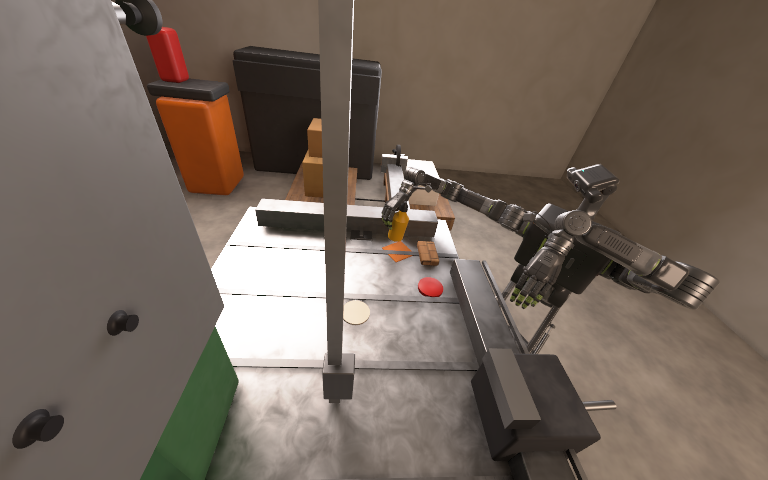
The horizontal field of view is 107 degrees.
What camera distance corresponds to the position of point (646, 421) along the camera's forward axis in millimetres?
1718

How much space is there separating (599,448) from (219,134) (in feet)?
12.302

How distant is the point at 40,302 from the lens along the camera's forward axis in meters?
0.231

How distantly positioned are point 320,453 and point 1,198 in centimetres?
72.8

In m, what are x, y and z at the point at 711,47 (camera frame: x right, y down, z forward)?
(3.033, -1.783, 2.643)

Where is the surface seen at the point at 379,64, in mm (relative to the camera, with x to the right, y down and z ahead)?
(-50, -1950, 3170)

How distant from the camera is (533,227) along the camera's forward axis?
113.8cm

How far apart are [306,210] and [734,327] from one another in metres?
3.537

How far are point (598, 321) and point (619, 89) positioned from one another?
10.150 ft

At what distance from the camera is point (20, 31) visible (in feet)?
0.677

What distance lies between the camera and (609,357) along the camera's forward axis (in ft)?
6.698

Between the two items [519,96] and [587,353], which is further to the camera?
[519,96]

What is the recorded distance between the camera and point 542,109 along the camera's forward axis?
385.6 centimetres

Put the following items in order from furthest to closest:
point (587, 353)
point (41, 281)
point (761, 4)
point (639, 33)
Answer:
point (639, 33)
point (761, 4)
point (587, 353)
point (41, 281)

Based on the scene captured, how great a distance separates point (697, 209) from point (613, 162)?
1.150m

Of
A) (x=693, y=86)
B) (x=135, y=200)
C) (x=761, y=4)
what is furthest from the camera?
(x=693, y=86)

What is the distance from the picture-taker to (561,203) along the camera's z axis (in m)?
3.862

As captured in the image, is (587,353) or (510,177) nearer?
(587,353)

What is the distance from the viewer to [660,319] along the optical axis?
2386 millimetres

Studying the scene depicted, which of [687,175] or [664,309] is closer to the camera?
[664,309]

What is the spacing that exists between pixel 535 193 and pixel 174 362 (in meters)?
4.429

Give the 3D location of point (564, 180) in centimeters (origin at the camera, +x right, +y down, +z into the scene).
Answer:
(280.4, -92.4, 443.3)

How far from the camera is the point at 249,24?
3.170 metres
